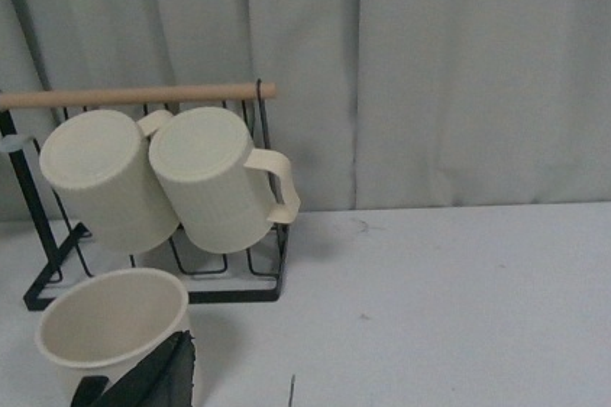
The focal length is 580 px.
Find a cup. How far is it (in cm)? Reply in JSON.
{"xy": [210, 170], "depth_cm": 40.7}
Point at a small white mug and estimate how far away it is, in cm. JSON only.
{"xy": [94, 155], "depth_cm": 41.2}
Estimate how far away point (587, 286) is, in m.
0.52
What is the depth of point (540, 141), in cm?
58.3
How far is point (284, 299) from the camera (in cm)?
51.5
